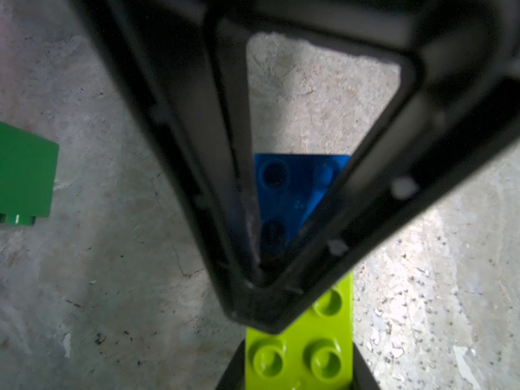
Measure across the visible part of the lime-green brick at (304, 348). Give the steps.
Physical span ~ 3.1 cm
Edges: (245, 348), (352, 349)
Span in the image = sqrt((352 - 245)**2 + (349 - 348)**2) = 107 px
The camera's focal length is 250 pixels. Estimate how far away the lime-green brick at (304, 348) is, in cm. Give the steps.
Depth = focal length * physical span / span in the image = 250 * 3.1 / 107 = 7.2 cm
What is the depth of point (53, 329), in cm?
13.0
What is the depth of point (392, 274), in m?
0.128
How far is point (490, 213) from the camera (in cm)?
13.0
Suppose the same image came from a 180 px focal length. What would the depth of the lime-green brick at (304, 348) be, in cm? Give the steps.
Depth = focal length * physical span / span in the image = 180 * 3.1 / 107 = 5.2 cm
